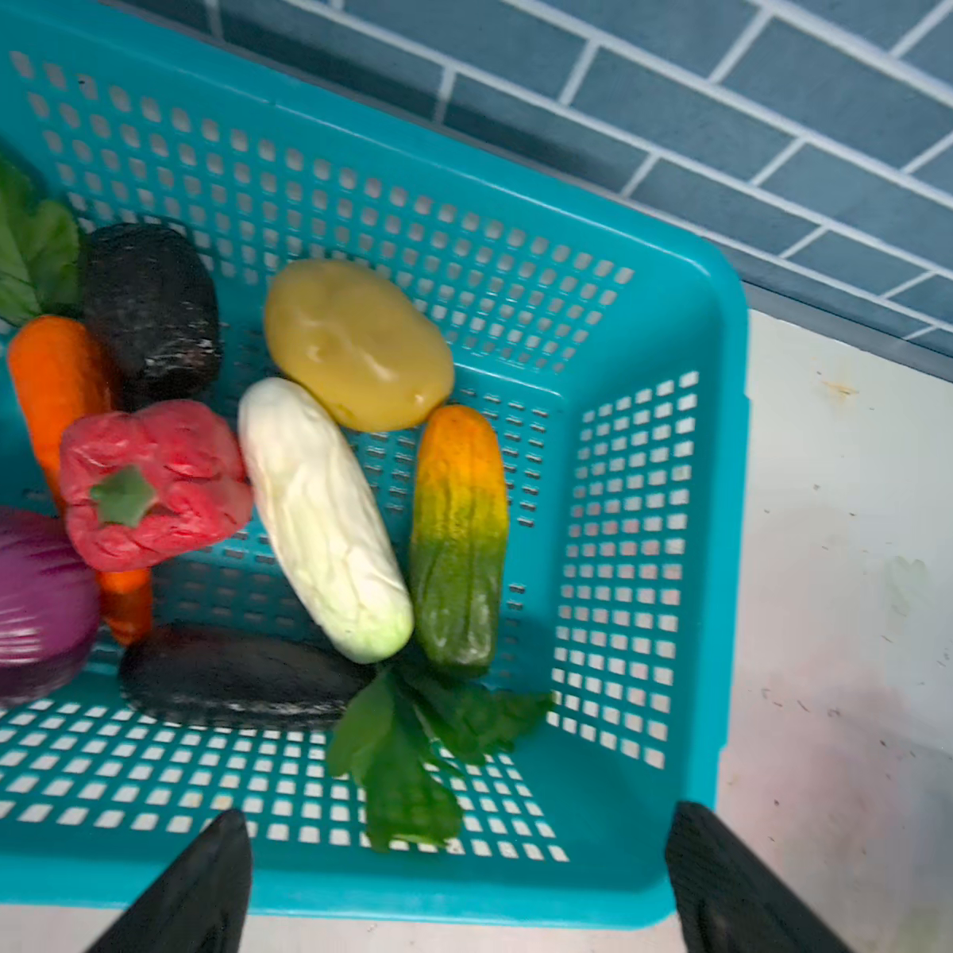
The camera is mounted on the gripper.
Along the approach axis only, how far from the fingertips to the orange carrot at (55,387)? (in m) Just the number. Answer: 0.171
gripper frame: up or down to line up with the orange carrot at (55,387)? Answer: up
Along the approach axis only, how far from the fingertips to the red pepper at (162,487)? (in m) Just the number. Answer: 0.127
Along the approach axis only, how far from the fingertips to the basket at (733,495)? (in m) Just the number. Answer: 0.144
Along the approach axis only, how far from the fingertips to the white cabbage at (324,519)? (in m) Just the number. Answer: 0.154
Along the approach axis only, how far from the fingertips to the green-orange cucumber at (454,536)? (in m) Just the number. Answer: 0.162
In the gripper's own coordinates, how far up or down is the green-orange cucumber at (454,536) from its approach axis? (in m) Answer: down by 0.033
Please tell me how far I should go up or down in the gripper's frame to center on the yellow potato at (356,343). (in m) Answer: up by 0.047
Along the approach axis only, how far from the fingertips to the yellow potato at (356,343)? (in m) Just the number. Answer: 0.182
